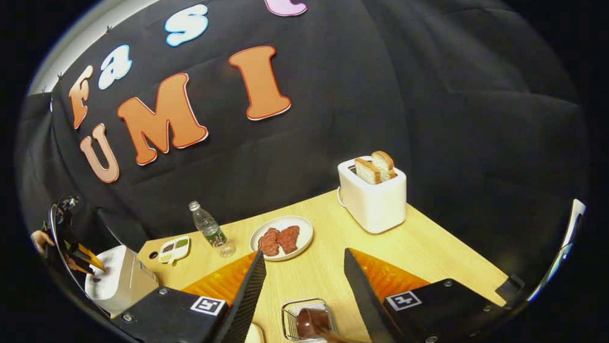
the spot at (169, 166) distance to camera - 62.7cm
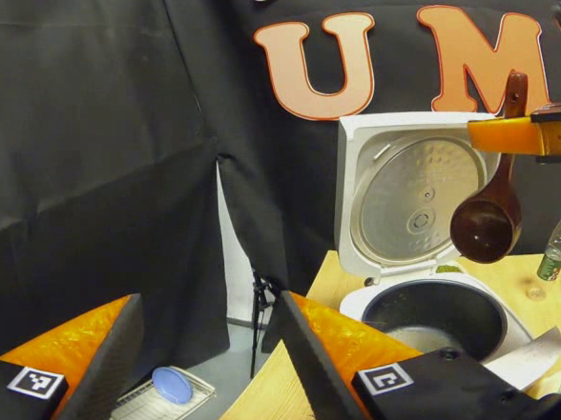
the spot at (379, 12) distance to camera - 57.5cm
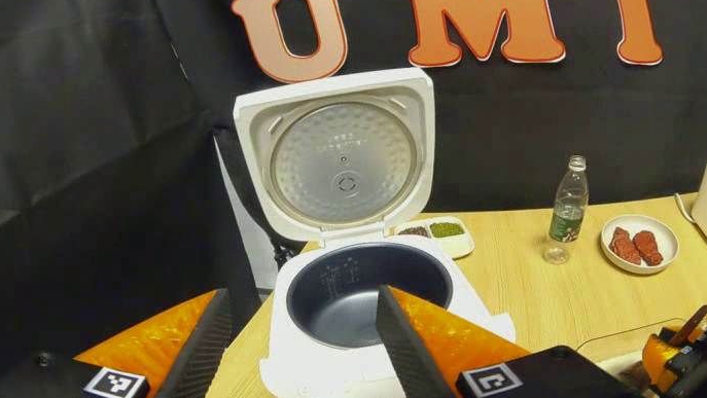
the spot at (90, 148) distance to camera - 52.6cm
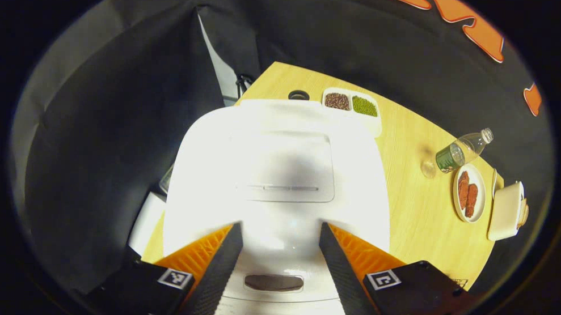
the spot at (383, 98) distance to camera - 46.9cm
